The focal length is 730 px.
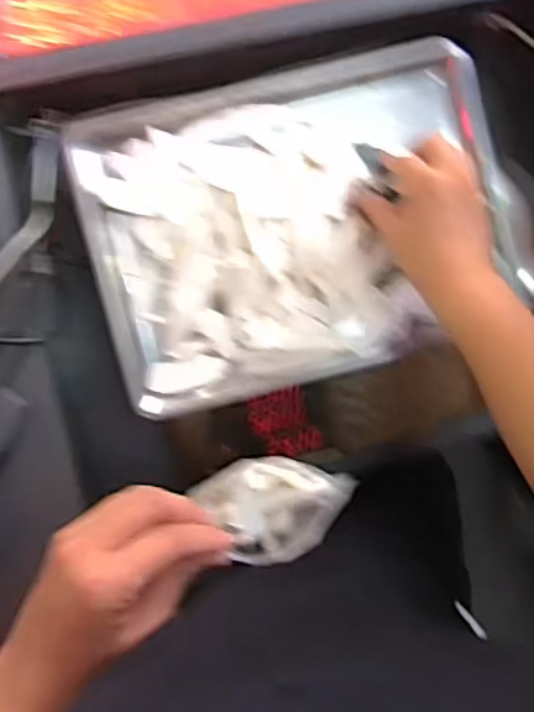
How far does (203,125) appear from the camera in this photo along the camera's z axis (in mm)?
626

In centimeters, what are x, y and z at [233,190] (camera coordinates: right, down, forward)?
(-2.9, -14.0, 61.4)

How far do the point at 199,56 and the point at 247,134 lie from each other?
11.8cm

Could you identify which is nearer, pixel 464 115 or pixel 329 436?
pixel 464 115

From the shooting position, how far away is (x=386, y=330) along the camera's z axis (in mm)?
648

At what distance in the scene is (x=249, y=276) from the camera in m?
0.63

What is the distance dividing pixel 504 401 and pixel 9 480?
16.20 inches

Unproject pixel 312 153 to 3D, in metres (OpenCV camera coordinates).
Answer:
(0.040, -0.178, 0.633)

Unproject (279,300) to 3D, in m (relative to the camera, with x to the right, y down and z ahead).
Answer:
(0.011, -0.049, 0.635)

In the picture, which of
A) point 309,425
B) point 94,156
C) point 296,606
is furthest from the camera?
point 309,425

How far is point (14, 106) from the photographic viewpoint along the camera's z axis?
0.66m

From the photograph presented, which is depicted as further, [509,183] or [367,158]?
[509,183]

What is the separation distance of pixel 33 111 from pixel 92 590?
0.46m

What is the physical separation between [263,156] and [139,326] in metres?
0.18

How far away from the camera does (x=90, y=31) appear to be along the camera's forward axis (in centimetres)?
67.2

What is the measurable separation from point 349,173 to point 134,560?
0.39 m

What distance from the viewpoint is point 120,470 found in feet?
2.59

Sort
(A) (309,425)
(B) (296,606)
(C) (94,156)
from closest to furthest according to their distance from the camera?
(B) (296,606) → (C) (94,156) → (A) (309,425)

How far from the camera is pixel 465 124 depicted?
0.64 meters

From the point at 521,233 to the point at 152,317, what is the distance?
0.41 meters

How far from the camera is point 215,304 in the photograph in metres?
0.63

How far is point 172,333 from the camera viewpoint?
62.9 centimetres

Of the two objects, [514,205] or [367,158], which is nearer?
[367,158]
